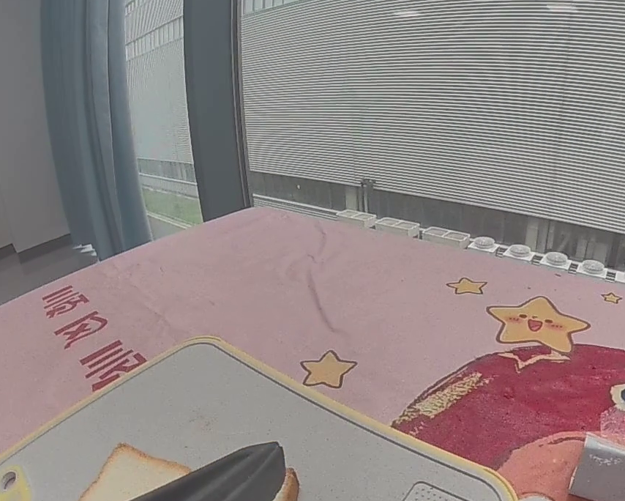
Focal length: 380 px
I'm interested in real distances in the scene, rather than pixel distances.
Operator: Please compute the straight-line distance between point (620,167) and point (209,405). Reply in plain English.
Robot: It's about 77.6 cm.
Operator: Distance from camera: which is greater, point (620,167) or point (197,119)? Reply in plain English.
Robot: Point (197,119) is further away.
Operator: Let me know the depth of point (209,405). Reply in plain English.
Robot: Close to 23.9 cm.
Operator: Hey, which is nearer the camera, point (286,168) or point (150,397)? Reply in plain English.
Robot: Pretty sure it's point (150,397).
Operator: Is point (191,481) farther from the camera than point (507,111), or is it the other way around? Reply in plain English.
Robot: My answer is point (507,111).
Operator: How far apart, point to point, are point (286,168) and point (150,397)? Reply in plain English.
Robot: Looks like 112.0 cm.
